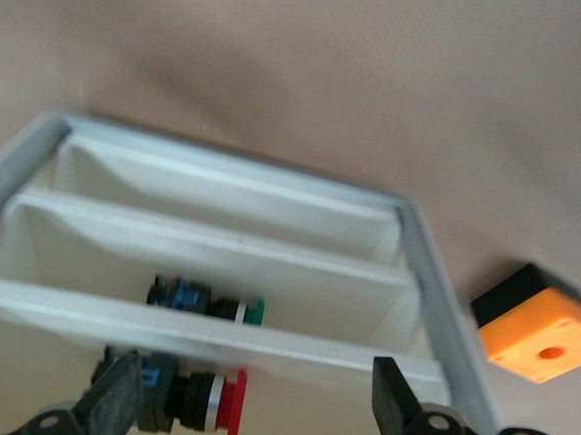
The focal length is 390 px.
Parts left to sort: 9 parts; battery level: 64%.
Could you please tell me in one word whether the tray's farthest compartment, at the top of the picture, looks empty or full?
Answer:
Empty
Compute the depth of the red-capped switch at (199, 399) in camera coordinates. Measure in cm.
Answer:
19.4 cm
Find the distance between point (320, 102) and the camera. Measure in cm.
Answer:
27.4 cm
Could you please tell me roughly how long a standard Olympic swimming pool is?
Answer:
A standard Olympic swimming pool is 50 metres long.
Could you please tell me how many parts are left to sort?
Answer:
9 parts
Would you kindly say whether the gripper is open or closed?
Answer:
It is open
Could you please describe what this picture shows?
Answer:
A robot gripper is over a white divided tray with a grey rim holding a green-capped and a red-capped switch, with an orange and black block lying on the surface beside it.
